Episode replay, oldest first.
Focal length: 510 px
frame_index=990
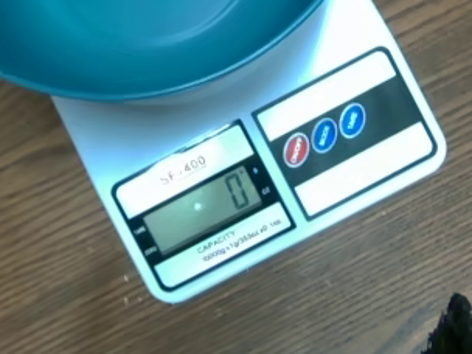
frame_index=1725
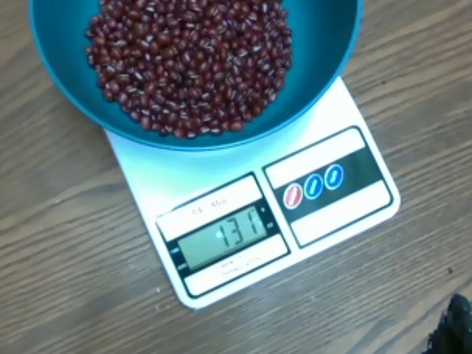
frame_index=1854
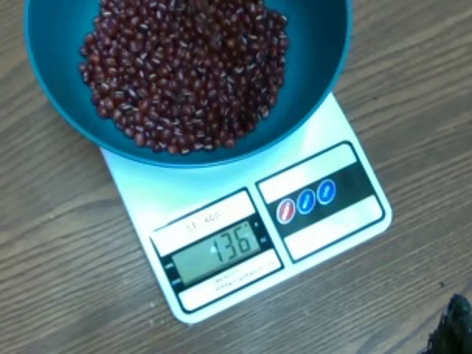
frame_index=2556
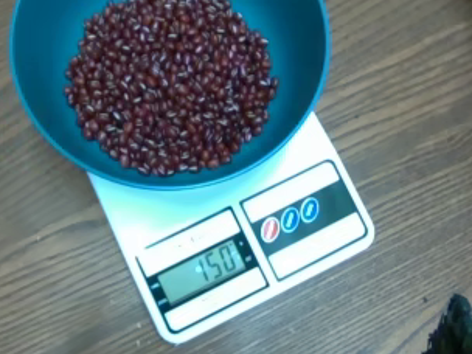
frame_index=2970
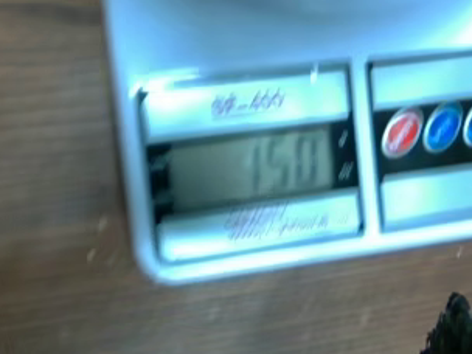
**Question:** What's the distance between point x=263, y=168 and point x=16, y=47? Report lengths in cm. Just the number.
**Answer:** 9.3

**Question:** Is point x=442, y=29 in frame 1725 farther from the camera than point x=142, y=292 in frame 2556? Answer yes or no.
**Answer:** Yes

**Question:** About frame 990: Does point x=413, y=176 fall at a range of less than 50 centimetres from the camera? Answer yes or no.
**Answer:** Yes

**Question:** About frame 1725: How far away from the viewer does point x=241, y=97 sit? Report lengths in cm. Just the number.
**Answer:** 29.7

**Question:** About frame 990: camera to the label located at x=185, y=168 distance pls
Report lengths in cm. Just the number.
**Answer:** 23.1

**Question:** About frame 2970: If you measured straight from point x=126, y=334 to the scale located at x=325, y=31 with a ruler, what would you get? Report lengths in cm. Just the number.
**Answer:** 12.0

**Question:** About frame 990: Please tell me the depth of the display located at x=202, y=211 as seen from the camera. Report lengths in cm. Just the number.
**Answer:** 23.3

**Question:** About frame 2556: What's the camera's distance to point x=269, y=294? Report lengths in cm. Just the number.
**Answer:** 32.3

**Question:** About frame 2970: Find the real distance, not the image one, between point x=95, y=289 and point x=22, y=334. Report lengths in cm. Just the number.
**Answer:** 2.8

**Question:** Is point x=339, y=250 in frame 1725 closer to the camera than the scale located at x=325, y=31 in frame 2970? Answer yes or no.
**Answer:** No

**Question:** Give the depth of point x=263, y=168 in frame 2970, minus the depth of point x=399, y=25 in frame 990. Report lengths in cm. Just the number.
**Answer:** -9.1

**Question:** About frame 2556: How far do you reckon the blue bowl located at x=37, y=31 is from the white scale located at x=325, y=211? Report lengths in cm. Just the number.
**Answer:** 20.8

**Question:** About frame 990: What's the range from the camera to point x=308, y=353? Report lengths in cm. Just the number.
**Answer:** 24.6

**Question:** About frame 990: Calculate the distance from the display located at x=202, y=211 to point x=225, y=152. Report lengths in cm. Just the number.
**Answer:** 2.9

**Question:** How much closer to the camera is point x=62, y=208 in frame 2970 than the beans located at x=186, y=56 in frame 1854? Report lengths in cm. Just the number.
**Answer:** 13.1

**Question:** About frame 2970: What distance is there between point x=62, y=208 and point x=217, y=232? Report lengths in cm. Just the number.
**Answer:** 5.3

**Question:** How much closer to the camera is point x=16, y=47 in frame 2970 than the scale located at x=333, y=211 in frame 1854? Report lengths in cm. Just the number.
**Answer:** 16.1

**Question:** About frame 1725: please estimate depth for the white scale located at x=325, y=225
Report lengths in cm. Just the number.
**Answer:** 32.1

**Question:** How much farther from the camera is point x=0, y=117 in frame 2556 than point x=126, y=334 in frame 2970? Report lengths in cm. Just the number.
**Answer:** 17.7

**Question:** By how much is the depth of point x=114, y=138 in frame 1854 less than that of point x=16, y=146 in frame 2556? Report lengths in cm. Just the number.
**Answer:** 5.8

